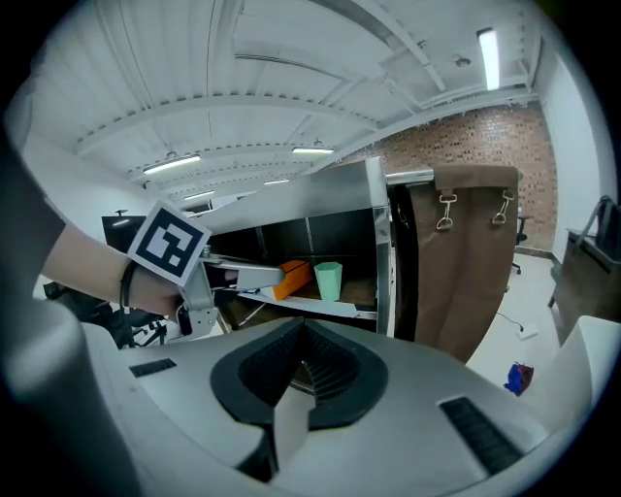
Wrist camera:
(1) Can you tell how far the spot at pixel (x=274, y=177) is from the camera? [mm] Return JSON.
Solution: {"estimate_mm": 5486}
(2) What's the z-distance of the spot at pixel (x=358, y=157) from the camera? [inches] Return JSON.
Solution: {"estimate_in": 138.0}
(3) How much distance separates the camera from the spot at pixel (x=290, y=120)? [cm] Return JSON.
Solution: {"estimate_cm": 234.1}
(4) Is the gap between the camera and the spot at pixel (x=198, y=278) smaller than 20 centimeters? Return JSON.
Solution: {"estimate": true}
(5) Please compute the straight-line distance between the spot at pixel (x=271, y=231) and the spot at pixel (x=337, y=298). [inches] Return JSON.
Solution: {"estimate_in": 25.8}
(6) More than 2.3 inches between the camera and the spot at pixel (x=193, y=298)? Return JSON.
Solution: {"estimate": true}
